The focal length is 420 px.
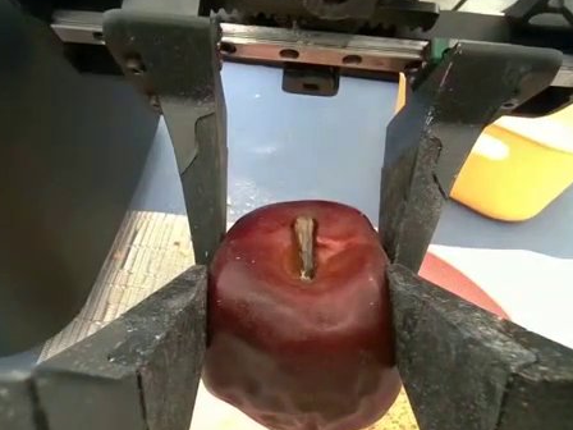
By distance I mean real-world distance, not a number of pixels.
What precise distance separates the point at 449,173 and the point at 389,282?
0.130ft

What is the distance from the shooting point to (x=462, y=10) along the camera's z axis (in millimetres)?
115

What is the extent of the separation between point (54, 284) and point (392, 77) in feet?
1.247

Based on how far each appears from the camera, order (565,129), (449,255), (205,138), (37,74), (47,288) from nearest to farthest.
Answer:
(205,138) → (37,74) → (47,288) → (449,255) → (565,129)

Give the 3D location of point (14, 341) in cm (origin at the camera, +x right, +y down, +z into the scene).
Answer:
(-12.8, 5.9, 18.5)

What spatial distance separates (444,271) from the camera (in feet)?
0.800

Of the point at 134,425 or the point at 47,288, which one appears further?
the point at 47,288

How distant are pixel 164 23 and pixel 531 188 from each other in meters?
0.276

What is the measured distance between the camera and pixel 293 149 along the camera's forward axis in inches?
13.74

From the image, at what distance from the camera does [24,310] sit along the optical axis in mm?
174

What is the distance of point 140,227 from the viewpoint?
0.266 metres

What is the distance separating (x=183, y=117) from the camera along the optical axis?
0.112 metres

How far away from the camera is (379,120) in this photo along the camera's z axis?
39.4cm

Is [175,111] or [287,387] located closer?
[287,387]

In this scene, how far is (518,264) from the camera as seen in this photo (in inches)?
11.37

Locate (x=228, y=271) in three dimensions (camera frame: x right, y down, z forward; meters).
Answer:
(-0.014, 0.013, 0.097)

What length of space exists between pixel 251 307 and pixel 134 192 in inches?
7.81

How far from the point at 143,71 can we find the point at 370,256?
0.260ft

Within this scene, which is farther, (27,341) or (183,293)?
(27,341)

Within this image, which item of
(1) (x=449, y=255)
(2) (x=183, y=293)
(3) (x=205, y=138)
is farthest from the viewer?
(1) (x=449, y=255)

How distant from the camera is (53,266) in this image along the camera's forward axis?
17.6 cm

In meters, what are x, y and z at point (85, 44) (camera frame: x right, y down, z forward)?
(-0.072, -0.061, 0.143)

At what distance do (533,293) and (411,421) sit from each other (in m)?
0.137
